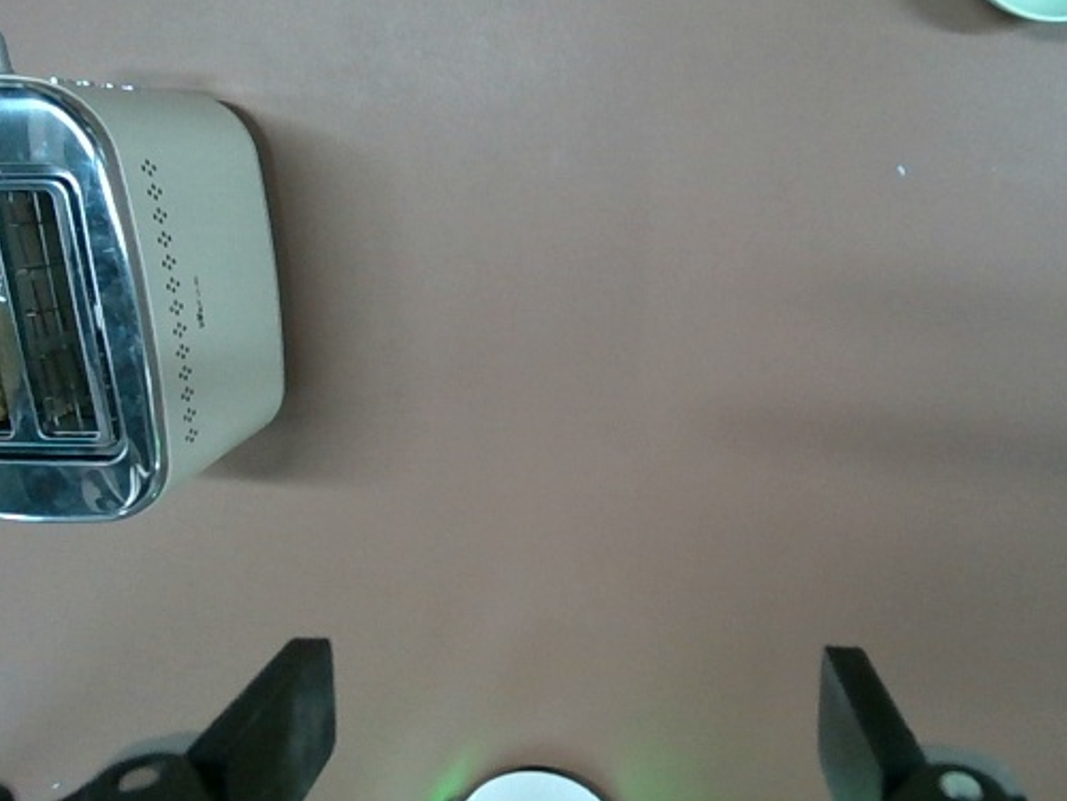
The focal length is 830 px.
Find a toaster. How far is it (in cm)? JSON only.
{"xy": [107, 203], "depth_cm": 44.0}
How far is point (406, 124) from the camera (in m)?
0.583
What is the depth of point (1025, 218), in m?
0.577
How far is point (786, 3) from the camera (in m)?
0.549
